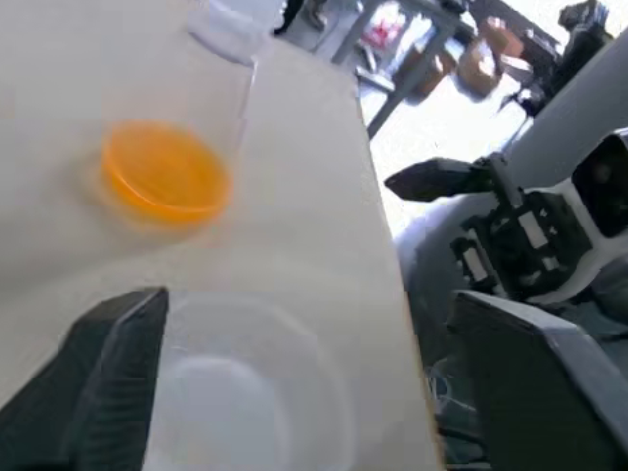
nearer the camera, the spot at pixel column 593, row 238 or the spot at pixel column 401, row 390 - The spot at pixel column 593, row 238
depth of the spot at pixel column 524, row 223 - 12 in
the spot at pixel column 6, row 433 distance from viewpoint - 2 in
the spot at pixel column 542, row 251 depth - 12 in
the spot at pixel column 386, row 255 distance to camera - 17 in
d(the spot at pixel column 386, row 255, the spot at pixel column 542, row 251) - 6 in
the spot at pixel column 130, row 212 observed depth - 13 in
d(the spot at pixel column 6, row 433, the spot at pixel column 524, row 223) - 11 in
